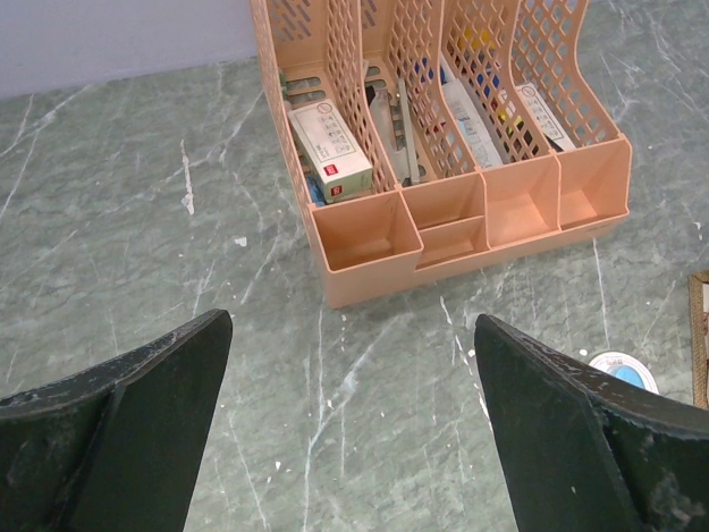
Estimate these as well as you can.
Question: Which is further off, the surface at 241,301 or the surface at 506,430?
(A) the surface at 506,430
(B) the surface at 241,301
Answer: B

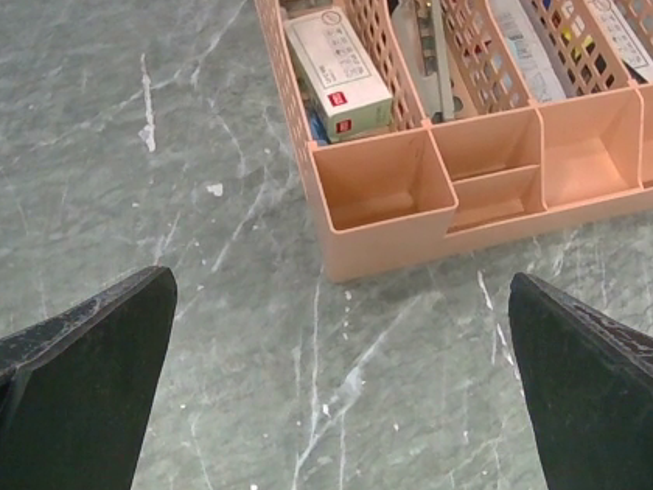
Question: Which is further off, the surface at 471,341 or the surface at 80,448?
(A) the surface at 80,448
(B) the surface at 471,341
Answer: B

